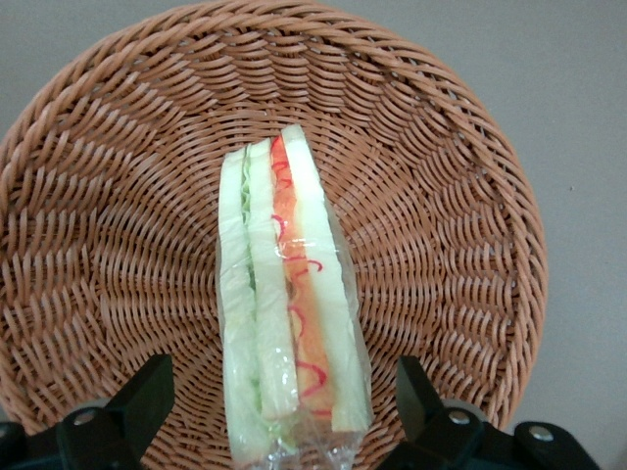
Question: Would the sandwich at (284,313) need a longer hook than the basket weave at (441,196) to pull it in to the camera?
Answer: no

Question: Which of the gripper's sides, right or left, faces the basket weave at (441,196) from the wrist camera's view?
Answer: right

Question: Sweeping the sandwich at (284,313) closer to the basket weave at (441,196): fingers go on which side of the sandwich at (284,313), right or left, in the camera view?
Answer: left

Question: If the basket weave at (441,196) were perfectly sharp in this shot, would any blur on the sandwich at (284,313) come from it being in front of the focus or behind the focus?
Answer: in front of the focus

